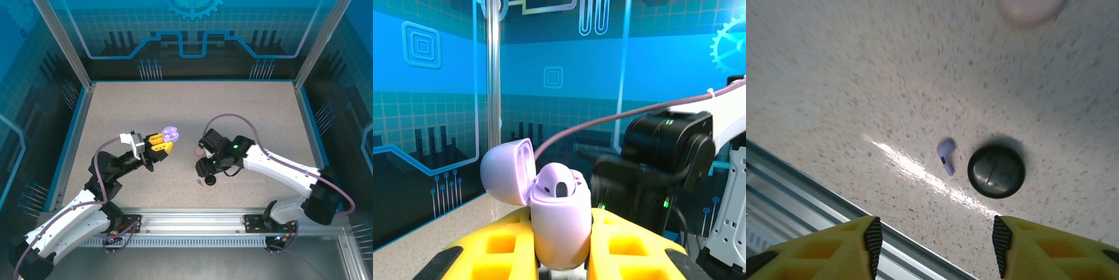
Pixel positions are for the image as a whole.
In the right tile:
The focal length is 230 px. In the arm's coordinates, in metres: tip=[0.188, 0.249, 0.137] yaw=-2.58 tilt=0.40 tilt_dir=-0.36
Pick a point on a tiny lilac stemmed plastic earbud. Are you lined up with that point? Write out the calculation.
Tiny lilac stemmed plastic earbud: at (946, 156)
Spot straight below the gripper: (967, 164)
Offset right in the picture ~ -0.021 m
Offset up in the picture ~ 0.005 m
Picture right, in the arm's axes = (cos(yaw), sin(yaw)) = (cos(-2.58), sin(-2.58)) = (-0.846, -0.533)
Picture up, in the arm's axes = (-sin(yaw), cos(yaw)) = (0.533, -0.846)
Move = offset right * picture right + offset up * picture up = -0.021 * (-0.846, -0.533) + 0.005 * (0.533, -0.846) = (0.020, 0.007) m
New position = tip + move = (0.188, 0.249) + (0.020, 0.007) = (0.208, 0.256) m
Length of the move = sqrt(0.020**2 + 0.007**2) = 0.021 m
Lined up (within 0.02 m)? 0.021 >= 0.02, so no
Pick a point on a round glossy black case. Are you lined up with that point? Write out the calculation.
Round glossy black case: at (996, 170)
Spot straight below the gripper: (967, 164)
Offset right in the picture ~ 0.024 m
Offset up in the picture ~ -0.005 m
Picture right, in the arm's axes = (cos(yaw), sin(yaw)) = (cos(-2.58), sin(-2.58)) = (-0.846, -0.533)
Picture up, in the arm's axes = (-sin(yaw), cos(yaw)) = (0.533, -0.846)
Move = offset right * picture right + offset up * picture up = 0.024 * (-0.846, -0.533) + (-0.005) * (0.533, -0.846) = (-0.023, -0.009) m
New position = tip + move = (0.188, 0.249) + (-0.023, -0.009) = (0.165, 0.240) m
Length of the move = sqrt((-0.023)**2 + (-0.009)**2) = 0.025 m
Lined up (within 0.02 m)? 0.025 >= 0.02, so no
